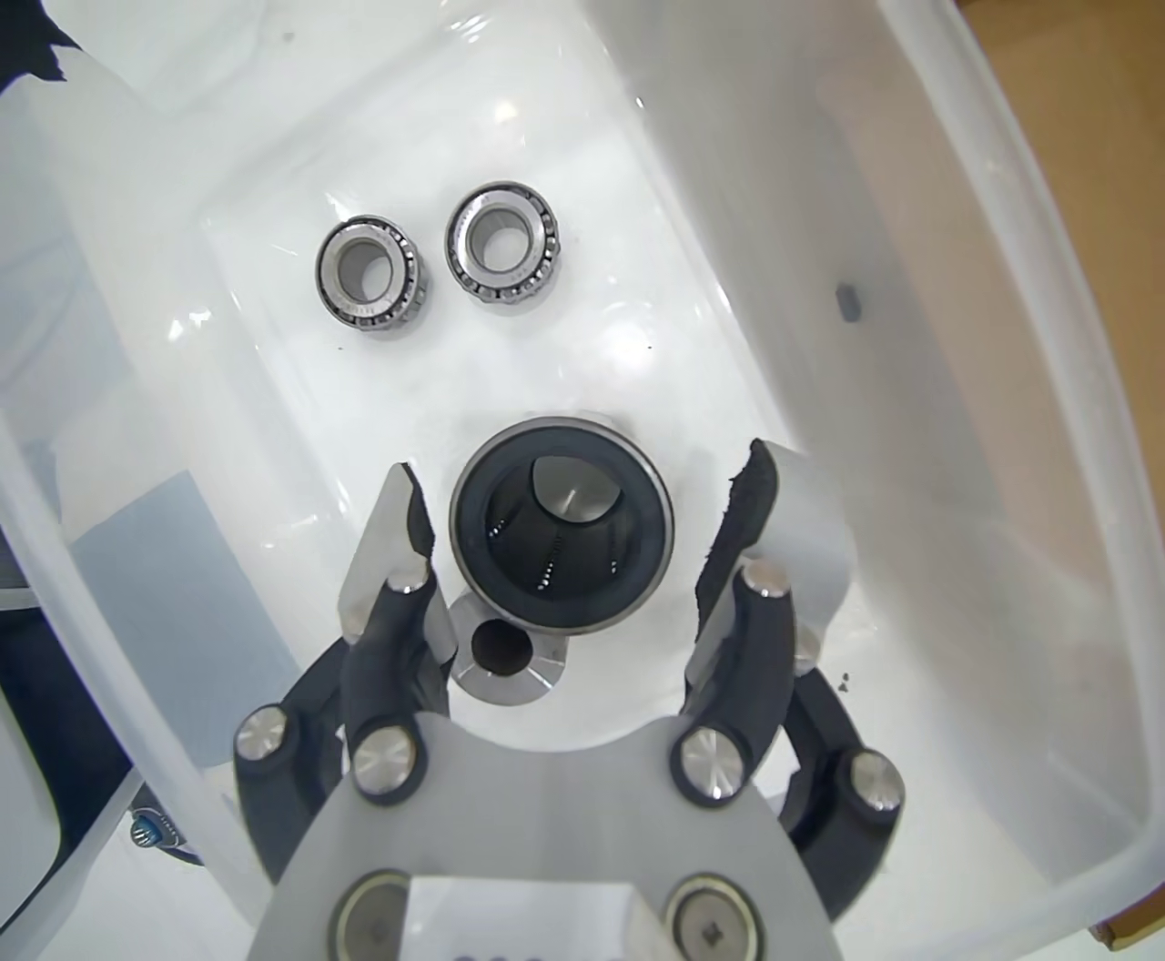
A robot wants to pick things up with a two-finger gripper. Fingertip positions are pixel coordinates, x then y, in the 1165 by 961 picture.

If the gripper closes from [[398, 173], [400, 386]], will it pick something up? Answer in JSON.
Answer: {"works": true}

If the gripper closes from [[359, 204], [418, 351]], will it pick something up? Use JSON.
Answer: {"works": true}

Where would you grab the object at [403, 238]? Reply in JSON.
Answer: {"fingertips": [[347, 355], [415, 203]]}

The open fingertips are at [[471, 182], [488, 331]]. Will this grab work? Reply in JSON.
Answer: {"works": true}

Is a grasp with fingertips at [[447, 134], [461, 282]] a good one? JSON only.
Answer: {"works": false, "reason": "finger_hits_object"}

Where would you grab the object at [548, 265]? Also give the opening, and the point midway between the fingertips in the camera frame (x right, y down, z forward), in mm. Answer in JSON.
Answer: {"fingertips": [[440, 306], [580, 198]], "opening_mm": 61, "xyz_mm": [-21, -72, 151]}

